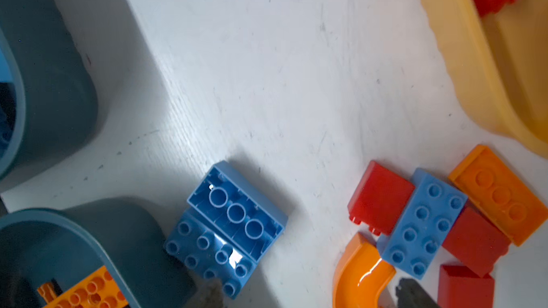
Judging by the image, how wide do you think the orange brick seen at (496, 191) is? The orange brick seen at (496, 191): about 0.032 m.
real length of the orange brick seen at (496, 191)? around 0.068 m
